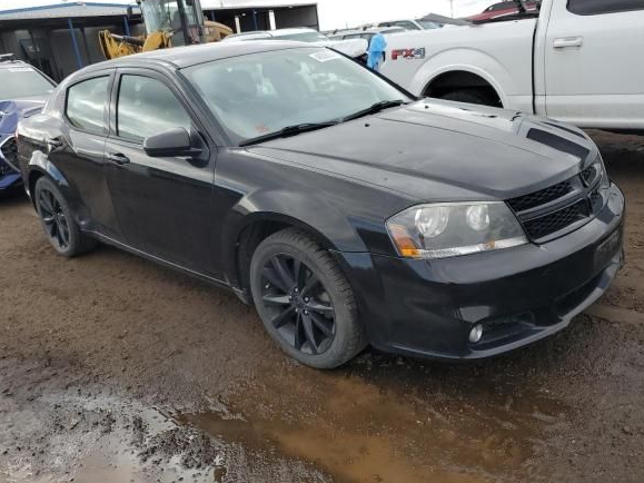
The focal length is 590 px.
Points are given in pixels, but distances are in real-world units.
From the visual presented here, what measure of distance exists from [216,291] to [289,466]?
1.91m

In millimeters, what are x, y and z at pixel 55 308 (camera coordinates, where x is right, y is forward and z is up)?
(-1911, 4268, -481)

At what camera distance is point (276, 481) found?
244 centimetres

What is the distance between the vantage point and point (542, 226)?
2592mm

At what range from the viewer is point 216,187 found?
125 inches

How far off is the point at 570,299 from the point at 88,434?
7.78ft

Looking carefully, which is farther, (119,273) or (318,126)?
(119,273)

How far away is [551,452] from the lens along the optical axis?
2.35 metres

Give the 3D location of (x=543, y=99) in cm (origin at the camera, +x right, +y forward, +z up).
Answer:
(206, 543, 132)

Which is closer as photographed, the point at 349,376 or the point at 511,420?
the point at 511,420

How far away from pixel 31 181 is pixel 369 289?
386 cm

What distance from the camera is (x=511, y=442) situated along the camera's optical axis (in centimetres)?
245

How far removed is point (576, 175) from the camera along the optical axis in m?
2.83

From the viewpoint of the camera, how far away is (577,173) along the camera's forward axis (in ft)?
9.32

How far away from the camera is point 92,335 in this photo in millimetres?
3827

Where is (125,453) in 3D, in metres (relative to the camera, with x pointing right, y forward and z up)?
(-0.90, 2.72, -0.97)

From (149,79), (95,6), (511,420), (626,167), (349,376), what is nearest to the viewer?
(511,420)

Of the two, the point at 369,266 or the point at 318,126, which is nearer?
the point at 369,266

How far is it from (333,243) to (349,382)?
785 mm

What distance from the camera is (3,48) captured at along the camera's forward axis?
95.6ft

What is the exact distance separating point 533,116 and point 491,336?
1.78m

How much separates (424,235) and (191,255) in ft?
5.31

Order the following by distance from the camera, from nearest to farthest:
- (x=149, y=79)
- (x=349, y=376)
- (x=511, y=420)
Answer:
(x=511, y=420) → (x=349, y=376) → (x=149, y=79)
